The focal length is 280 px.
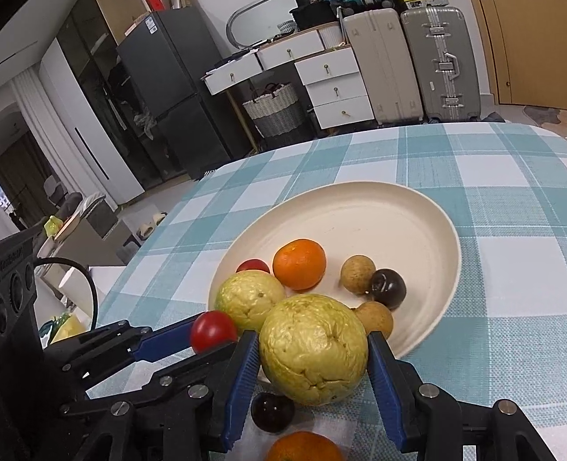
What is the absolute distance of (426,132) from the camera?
0.38m

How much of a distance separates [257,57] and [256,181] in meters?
1.59

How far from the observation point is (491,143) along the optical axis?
0.955 ft

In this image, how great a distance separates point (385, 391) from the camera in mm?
75

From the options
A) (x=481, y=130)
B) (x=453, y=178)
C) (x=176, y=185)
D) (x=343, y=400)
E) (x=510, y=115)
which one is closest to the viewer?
(x=343, y=400)

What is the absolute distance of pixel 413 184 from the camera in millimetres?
284

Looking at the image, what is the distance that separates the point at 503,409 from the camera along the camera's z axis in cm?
4.8

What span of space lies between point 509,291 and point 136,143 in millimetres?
3077

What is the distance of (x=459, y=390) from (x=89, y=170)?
156.94 inches

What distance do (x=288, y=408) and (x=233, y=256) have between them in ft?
0.52

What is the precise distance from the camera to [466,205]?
0.23 meters

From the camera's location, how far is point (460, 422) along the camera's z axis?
4.8 cm

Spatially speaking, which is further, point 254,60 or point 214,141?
point 214,141

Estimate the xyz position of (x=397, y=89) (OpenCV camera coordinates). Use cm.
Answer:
(67.0, -91.1, 144.3)

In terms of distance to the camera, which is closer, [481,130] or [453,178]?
[453,178]

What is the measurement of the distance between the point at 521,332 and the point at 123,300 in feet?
1.52

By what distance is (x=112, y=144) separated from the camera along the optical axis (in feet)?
8.41

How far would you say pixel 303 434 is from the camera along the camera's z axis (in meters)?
0.11

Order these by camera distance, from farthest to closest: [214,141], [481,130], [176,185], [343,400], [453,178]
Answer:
[176,185]
[214,141]
[481,130]
[453,178]
[343,400]

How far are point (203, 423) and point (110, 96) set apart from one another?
10.180 feet

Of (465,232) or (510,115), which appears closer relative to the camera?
(465,232)

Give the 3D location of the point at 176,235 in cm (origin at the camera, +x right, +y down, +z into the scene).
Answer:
(-18.0, 0.4, 43.5)

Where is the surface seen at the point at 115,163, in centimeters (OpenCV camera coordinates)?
(-199.7, -86.0, 276.1)
